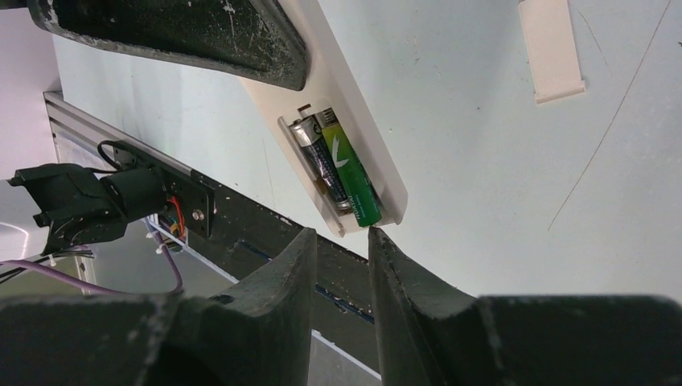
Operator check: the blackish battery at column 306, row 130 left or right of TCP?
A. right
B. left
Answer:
B. left
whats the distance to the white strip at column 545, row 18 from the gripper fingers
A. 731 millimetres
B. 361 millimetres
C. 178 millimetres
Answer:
C. 178 millimetres
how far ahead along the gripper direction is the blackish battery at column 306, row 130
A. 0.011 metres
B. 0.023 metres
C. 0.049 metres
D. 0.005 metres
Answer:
B. 0.023 metres
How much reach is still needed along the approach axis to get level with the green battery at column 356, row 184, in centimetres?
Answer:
0.8 centimetres
